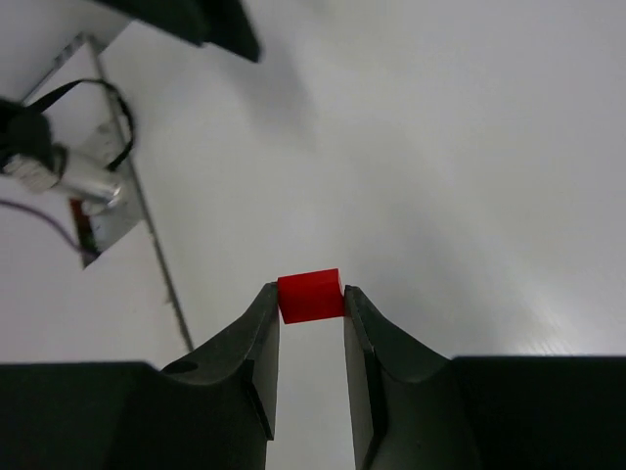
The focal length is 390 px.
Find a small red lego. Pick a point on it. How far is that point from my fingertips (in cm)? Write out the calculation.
Where the fingertips would meet: at (312, 295), depth ≈ 14.9 cm
Small red lego: at (309, 295), depth ≈ 14.0 cm
Ahead = object depth − fingertip depth = 14.0 − 14.9 = -0.9 cm
Right of the fingertips ≈ -0.1 cm
Down from the fingertips ≈ -0.1 cm
Distance = √(ahead² + right² + down²) = √((-0.9)² + (-0.1)² + (-0.1)²) = 0.9 cm
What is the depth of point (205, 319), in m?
0.448
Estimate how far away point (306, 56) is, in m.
0.465
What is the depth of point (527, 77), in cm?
34.9
